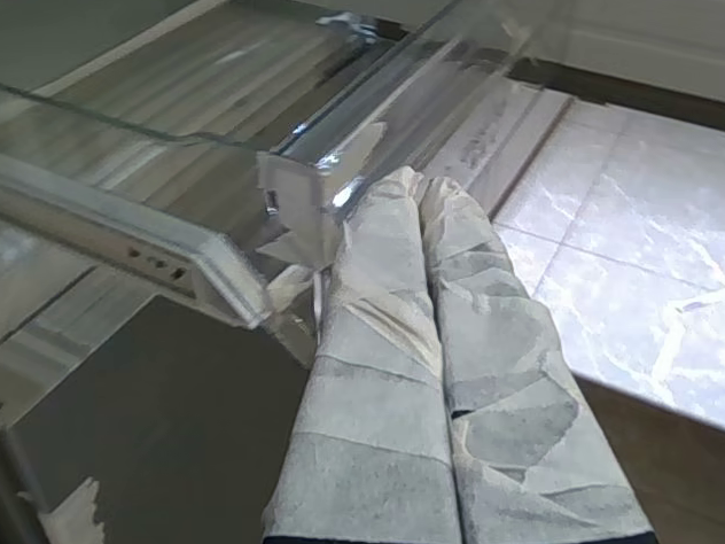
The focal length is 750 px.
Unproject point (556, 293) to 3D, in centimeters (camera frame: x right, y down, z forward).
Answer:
(44.9, 5.0, 174.4)

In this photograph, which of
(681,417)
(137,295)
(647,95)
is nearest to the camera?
(137,295)

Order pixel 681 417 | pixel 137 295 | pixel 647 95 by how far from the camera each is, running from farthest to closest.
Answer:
pixel 681 417
pixel 647 95
pixel 137 295

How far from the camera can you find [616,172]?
6.954 feet

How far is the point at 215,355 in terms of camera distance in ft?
1.842

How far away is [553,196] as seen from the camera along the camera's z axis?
2036 millimetres

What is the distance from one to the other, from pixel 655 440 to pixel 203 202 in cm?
123.8

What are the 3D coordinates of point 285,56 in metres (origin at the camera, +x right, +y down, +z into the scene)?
(-0.076, -0.209, 0.718)

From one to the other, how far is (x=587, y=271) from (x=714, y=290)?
0.288 meters

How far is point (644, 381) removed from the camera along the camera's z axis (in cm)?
154.7

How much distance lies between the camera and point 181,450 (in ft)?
1.965

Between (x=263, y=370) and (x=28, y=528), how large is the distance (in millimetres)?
205

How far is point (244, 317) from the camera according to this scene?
15.14 inches

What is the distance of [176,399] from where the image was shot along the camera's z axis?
559 mm

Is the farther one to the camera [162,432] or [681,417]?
[681,417]

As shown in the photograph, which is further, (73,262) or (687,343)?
(687,343)

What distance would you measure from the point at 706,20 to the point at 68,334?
548 mm

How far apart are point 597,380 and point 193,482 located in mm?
1108

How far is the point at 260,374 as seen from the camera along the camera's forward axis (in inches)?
24.04

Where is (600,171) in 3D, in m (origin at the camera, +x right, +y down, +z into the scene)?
(0.673, -0.284, 2.120)

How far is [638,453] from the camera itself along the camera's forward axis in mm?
1404

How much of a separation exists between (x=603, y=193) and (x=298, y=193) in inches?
73.97

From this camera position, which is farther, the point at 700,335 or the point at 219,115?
the point at 700,335
